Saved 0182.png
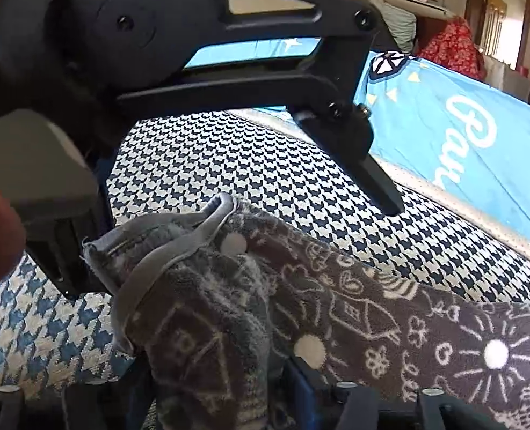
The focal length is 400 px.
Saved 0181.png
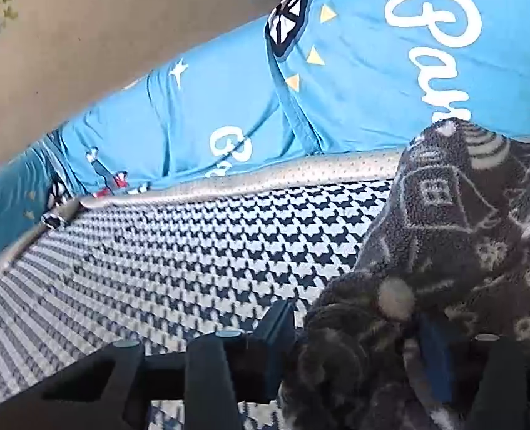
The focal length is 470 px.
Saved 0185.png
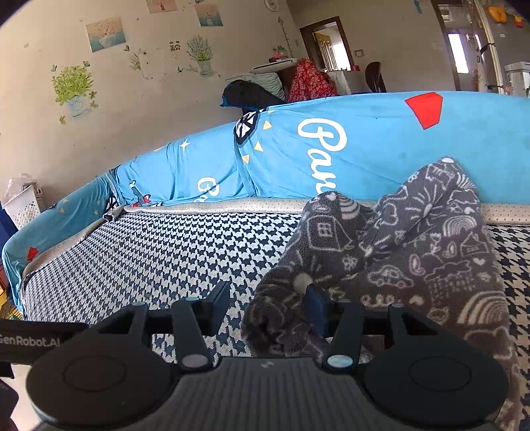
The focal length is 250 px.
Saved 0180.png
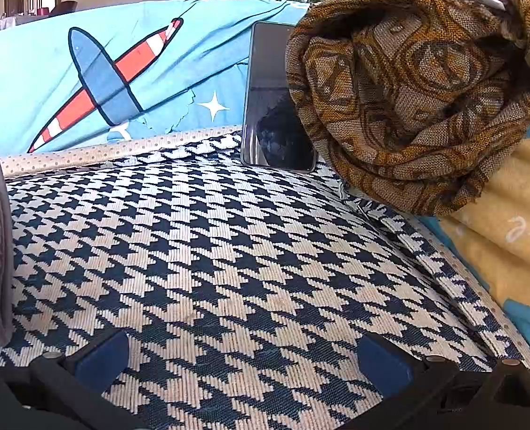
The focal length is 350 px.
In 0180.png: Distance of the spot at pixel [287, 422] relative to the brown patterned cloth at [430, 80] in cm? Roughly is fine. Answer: 16 cm
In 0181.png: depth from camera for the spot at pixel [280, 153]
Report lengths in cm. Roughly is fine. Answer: 50 cm
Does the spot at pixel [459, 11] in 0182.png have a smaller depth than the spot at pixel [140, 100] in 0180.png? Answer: no
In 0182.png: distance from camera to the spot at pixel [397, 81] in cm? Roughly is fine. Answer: 53 cm
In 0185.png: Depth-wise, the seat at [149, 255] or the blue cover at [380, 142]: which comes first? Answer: the blue cover
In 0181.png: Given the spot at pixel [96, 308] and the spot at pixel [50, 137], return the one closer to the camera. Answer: the spot at pixel [96, 308]
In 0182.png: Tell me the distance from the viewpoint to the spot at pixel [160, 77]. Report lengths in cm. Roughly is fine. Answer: 9 cm
